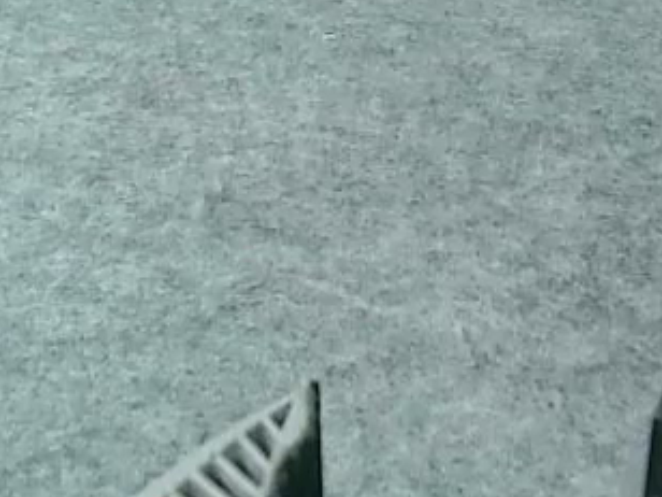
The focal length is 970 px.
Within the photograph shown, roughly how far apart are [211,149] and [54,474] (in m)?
0.12

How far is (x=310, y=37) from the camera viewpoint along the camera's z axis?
368 millimetres

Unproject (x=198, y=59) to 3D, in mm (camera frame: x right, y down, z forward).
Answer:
(-48, -69, 361)

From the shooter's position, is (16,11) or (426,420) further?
(16,11)

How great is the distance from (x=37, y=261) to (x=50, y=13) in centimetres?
12.1

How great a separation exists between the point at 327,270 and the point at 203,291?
0.123 feet

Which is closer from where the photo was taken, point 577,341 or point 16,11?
point 577,341

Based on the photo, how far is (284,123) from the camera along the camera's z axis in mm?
339

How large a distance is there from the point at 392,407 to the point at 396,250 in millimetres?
56

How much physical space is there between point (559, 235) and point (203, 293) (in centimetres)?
11.2

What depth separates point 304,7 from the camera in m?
0.38

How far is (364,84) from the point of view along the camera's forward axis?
35.0 centimetres

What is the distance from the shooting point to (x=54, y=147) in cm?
33.4

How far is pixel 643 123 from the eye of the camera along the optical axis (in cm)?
33.5

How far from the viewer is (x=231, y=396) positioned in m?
0.27

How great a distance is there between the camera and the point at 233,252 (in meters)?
0.30

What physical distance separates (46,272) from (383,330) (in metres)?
0.10

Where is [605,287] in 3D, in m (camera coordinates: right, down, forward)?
(0.083, 0.012, 0.289)

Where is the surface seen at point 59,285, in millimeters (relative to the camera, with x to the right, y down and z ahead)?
(-80, 11, 298)

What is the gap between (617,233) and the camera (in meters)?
0.30

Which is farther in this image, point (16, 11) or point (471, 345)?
point (16, 11)
